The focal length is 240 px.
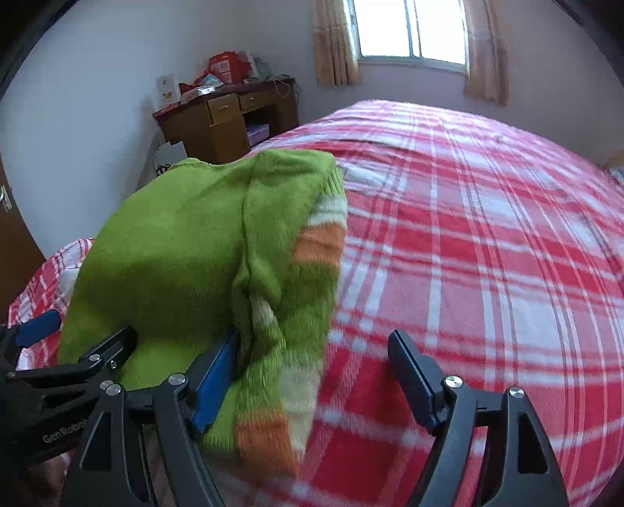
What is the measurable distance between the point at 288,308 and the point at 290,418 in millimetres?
48

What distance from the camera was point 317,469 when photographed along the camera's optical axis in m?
0.08

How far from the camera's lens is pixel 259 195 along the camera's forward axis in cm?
16.1

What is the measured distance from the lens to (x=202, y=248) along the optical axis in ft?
0.42

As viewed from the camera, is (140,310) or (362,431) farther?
(140,310)

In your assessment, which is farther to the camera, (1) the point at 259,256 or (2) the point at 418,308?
(2) the point at 418,308

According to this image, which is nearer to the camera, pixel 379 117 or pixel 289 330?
pixel 289 330

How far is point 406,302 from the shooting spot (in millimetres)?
140

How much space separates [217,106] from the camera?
1167 mm

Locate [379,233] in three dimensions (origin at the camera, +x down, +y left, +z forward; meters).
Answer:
(-0.028, -0.054, 0.191)

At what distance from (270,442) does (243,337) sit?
0.05 meters

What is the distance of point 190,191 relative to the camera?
20.3cm

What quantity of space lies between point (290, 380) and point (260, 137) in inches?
78.28

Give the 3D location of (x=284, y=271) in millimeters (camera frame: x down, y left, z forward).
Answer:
(2, 14, 113)

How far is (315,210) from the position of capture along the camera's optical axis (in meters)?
0.15

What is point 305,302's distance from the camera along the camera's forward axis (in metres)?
0.11

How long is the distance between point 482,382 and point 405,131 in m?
0.51

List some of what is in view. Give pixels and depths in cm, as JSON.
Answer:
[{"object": "bed", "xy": [488, 242], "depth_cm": 17.0}]
